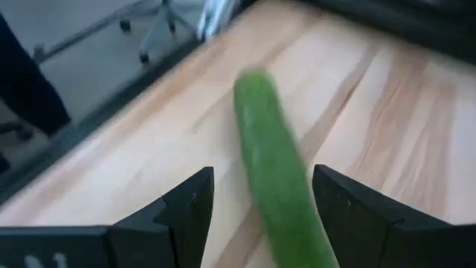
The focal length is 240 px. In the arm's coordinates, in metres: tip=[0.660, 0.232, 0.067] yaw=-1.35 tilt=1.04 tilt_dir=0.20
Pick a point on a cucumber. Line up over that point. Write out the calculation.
Cucumber: pixel (269, 167)
Going straight down, the gripper lands at: (257, 199)
Gap right in the picture ≈ 0.007 m
Gap up in the picture ≈ 0.016 m
Picture right, in the arm's axes = (cos(yaw), sin(yaw)) = (cos(-1.35), sin(-1.35)) = (0.219, -0.976)
Picture up, in the arm's axes = (-sin(yaw), cos(yaw)) = (0.976, 0.219)
Move = gap right * picture right + gap up * picture up = 0.007 * (0.219, -0.976) + 0.016 * (0.976, 0.219) = (0.017, -0.003) m
Target = tip + move = (0.660, 0.232) + (0.017, -0.003) = (0.677, 0.229) m
Distance to move = sqrt(0.017^2 + (-0.003)^2) = 0.017 m
Lined up before moving (within 0.02 m)? 0.017 < 0.02, so yes
